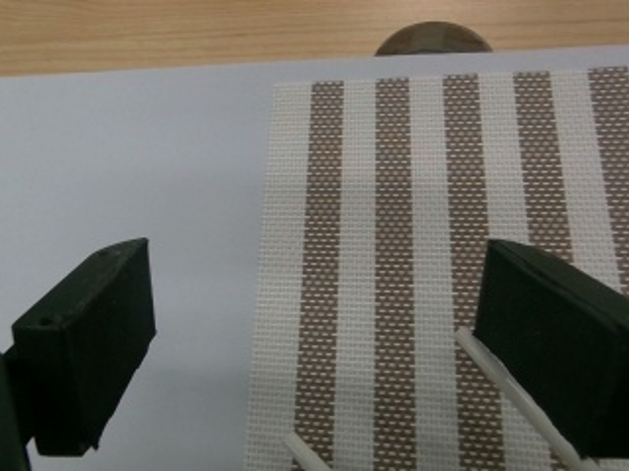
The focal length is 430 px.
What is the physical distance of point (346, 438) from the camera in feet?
0.399

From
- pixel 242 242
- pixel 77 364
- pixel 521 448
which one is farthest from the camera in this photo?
pixel 242 242

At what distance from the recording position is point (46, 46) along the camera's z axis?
202mm

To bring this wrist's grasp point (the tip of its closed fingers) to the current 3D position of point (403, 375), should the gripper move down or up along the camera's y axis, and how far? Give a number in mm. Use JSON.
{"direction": "down", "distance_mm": 34}

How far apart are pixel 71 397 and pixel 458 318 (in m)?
0.103

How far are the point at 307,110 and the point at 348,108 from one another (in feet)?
0.048

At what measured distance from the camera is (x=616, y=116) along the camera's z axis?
142mm

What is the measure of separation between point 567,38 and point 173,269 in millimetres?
175

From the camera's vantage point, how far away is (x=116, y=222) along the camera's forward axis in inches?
5.82

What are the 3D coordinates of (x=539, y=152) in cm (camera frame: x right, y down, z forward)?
(7.1, -2.6, 14.0)

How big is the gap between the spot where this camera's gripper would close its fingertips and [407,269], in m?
0.036

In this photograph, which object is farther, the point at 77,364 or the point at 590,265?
the point at 590,265

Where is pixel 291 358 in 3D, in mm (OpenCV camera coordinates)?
(-7, 37, 129)

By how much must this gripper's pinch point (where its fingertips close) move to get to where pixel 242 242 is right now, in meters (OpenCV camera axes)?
(-0.024, -0.004, 0.029)

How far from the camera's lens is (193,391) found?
5.08 inches

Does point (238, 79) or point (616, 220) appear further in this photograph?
point (238, 79)

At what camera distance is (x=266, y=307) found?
134 millimetres

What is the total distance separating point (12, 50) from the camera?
0.204 m

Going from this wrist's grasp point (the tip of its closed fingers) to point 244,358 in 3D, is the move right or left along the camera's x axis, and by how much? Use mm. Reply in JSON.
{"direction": "left", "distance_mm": 21}

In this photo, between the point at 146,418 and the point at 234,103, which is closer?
the point at 146,418

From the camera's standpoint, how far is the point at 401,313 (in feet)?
0.427

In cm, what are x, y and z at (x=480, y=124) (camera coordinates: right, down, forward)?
(5.4, -3.7, 14.5)

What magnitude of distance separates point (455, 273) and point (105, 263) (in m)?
0.098

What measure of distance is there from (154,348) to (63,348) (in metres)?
0.078

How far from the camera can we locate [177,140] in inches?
6.10

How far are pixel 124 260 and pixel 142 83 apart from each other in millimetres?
110

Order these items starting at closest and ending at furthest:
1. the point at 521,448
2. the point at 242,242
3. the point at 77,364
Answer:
the point at 77,364, the point at 521,448, the point at 242,242
